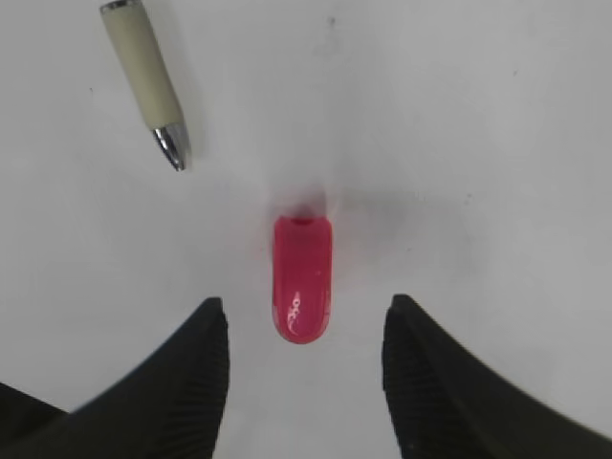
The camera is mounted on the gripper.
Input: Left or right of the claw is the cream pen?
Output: Left
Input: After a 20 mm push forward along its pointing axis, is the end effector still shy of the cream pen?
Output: Yes
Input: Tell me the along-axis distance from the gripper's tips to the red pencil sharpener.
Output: 28 mm
